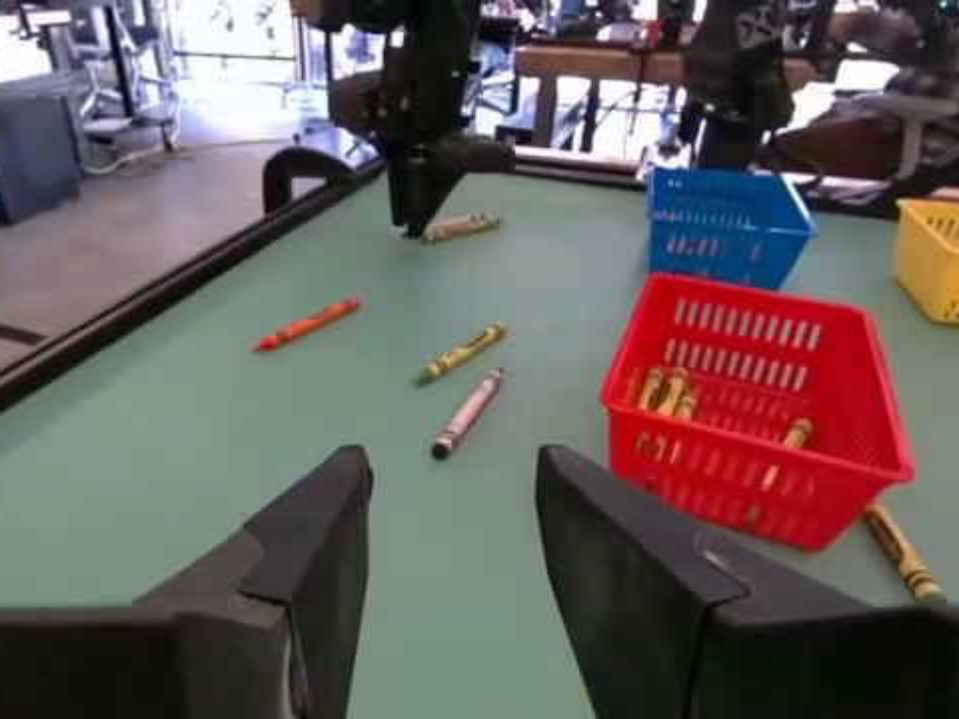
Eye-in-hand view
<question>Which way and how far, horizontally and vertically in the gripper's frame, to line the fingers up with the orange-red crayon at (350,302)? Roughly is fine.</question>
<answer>0.04m to the left, 0.06m down</answer>
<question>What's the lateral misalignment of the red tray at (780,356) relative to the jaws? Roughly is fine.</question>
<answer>0.21m to the right</answer>
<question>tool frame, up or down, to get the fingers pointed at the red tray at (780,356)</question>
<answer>down</answer>
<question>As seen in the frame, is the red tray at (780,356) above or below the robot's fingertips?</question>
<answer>above</answer>
